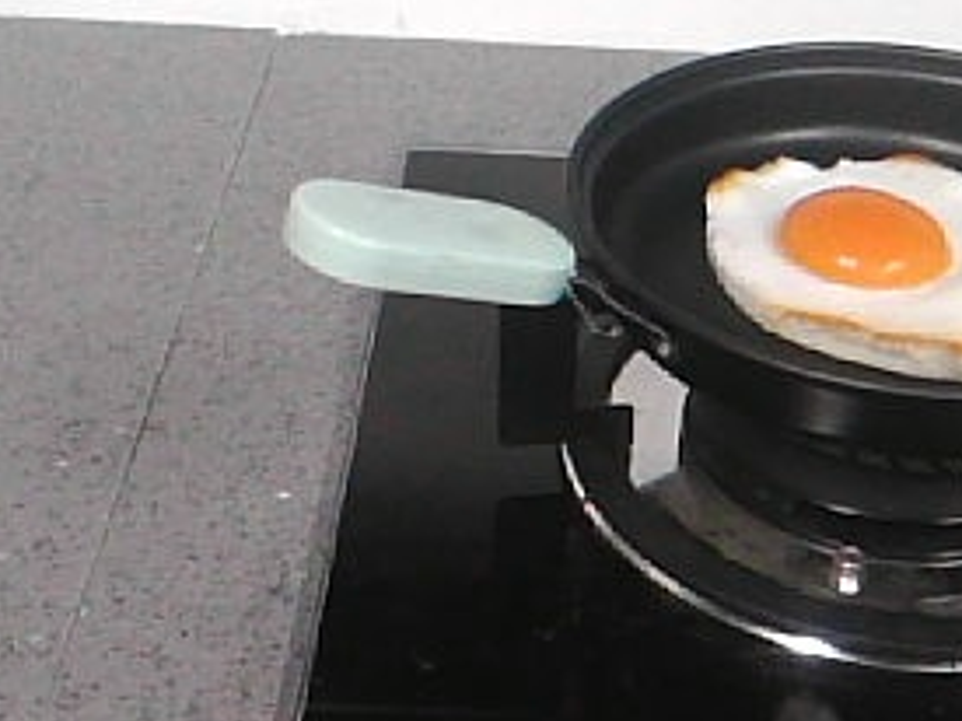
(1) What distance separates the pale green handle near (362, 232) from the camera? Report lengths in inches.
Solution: 13.2 in
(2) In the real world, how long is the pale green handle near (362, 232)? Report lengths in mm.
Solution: 61 mm
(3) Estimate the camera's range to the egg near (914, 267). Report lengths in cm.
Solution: 41.4 cm
